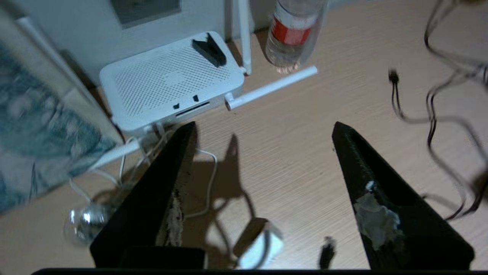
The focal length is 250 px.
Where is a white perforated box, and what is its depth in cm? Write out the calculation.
Location: (153, 81)
Edges: (109, 104), (235, 62)
Apparent size = sqrt((235 - 109)^2 + (104 - 62)^2) = 133 px
Physical size ≈ 20.6 cm
Depth = focal length * physical size / apparent size = 250 * 20.6 / 133 = 38.7 cm
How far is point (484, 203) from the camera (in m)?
0.377
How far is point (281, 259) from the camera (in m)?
0.338
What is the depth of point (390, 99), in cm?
44.2
